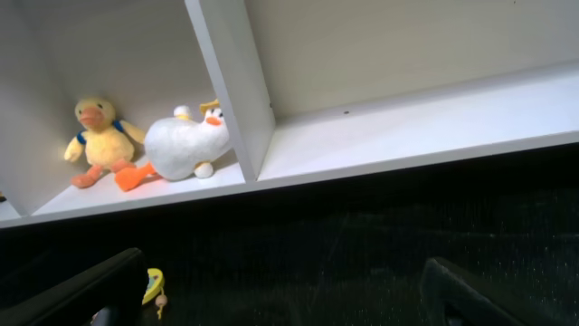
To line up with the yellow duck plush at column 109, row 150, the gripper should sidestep left.
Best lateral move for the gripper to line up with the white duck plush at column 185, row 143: left.
